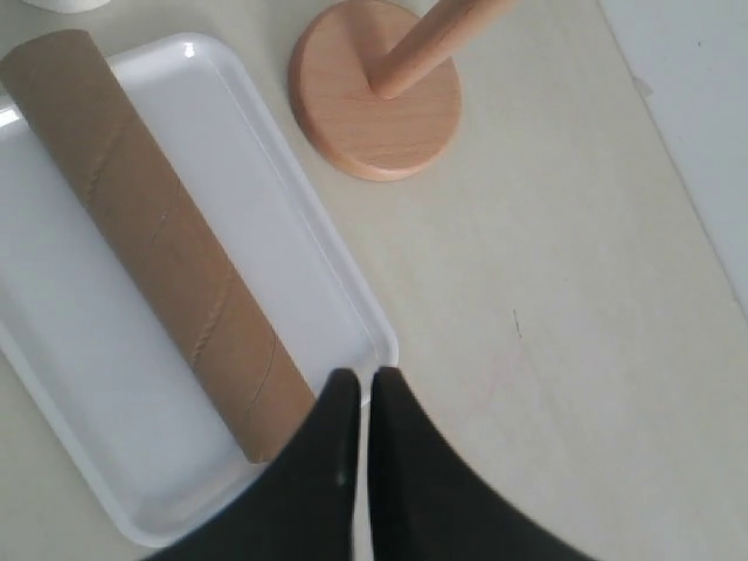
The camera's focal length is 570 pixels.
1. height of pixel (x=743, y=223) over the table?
3.8cm
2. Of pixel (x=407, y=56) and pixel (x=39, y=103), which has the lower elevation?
pixel (x=39, y=103)
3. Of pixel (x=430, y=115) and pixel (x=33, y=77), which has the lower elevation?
pixel (x=430, y=115)
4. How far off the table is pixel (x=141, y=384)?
0.0cm
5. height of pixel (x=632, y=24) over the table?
2.3cm
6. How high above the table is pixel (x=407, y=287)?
0.0cm
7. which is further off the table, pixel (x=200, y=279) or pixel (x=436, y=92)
pixel (x=200, y=279)
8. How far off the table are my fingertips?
25.2cm
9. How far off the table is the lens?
36.5cm
